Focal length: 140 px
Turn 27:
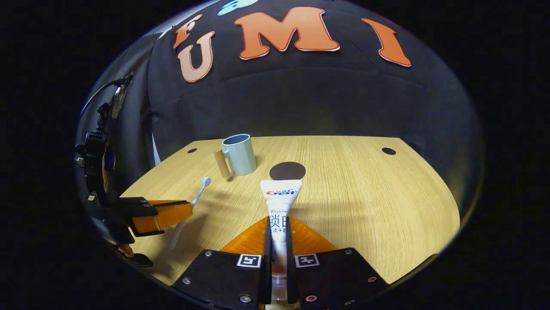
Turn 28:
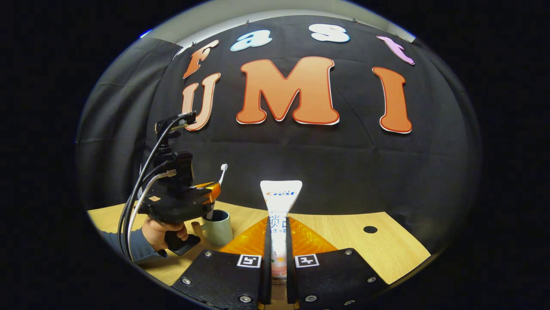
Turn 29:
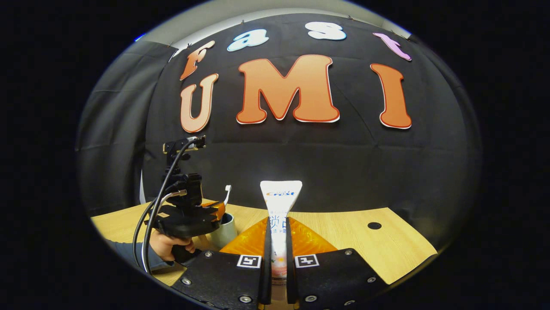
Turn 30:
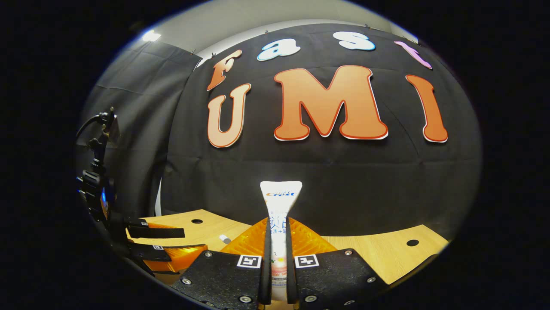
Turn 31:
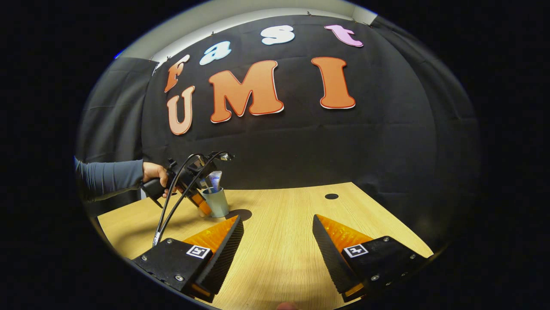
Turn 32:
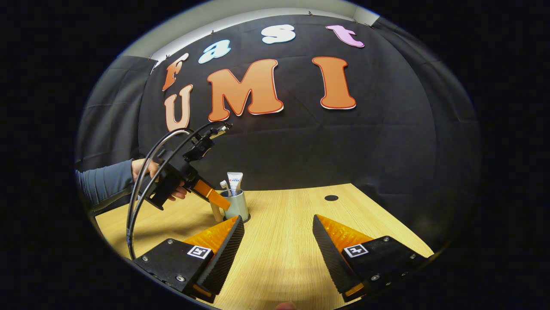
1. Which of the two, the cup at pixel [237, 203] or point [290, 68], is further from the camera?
point [290, 68]
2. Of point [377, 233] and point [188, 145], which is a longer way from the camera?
point [188, 145]
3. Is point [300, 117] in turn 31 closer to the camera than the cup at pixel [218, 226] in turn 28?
no
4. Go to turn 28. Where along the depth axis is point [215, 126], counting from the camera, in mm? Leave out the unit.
515
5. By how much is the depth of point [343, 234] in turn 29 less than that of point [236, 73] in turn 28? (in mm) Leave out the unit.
135
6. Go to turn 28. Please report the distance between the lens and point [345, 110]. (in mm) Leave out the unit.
366
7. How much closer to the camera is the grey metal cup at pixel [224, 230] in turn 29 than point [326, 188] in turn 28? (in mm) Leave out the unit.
182
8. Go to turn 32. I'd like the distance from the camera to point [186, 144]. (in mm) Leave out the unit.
641
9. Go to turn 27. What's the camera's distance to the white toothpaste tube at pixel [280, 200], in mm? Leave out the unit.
148
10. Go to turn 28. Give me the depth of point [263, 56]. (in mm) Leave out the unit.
408
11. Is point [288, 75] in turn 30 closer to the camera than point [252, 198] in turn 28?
yes
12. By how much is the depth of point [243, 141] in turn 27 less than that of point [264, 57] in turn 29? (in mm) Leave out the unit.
96
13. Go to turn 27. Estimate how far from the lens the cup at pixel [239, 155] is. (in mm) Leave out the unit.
314
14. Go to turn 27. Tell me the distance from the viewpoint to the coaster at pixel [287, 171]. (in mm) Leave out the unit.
341
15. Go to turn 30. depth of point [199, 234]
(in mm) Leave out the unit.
358
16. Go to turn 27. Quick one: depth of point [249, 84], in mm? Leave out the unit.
452
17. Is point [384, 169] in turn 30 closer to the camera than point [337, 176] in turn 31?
yes
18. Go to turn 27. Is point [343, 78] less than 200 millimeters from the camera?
no
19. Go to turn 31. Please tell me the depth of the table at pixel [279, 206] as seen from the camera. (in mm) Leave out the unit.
437
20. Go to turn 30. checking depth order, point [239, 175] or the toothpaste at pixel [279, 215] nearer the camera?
toothpaste at pixel [279, 215]
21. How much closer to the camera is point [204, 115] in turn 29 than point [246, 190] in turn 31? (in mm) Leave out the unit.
111
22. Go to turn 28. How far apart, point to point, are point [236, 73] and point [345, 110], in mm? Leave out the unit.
450
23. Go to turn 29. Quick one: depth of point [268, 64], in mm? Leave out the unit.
400
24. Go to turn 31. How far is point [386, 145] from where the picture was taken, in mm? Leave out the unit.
466
